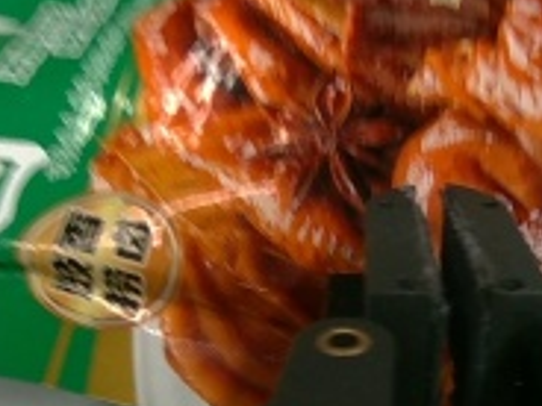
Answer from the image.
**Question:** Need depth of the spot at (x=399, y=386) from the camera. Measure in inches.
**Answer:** 2.9

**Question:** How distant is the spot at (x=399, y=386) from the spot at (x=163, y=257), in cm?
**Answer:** 5.2

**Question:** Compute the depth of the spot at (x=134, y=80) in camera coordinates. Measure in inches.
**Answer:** 5.3

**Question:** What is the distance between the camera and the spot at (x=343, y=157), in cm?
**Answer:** 11.9

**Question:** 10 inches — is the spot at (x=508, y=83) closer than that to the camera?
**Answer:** yep

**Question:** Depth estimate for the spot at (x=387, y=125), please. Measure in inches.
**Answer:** 4.9

